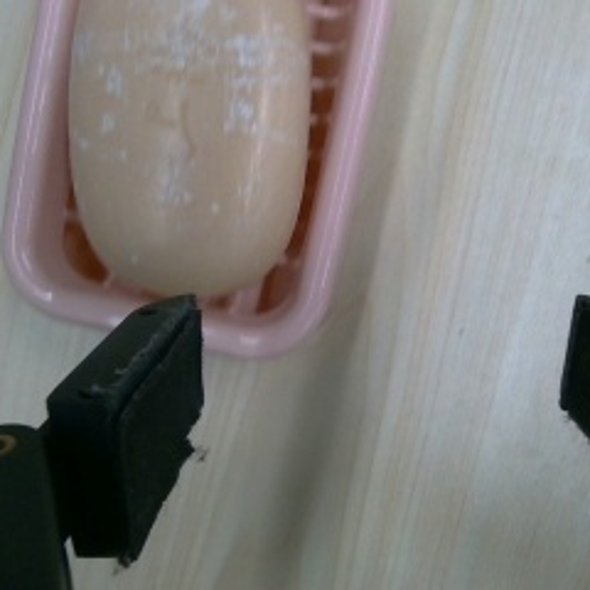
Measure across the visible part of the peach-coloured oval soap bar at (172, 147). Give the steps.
Actual size ≈ 5.4 cm
Opposite edges: (70, 147), (306, 147)
Apparent size = 306 - 70 = 236 px
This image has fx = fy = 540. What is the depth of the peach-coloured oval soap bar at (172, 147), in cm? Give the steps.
Distance from the camera = focal length × actual size / apparent size = 540 × 5.4 / 236 = 12.4 cm
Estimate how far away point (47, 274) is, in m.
0.14
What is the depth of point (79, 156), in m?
0.12
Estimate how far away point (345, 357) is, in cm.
16.7
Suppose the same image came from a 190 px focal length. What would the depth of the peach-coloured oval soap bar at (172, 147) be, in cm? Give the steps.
Distance from the camera = focal length × actual size / apparent size = 190 × 5.4 / 236 = 4.3 cm
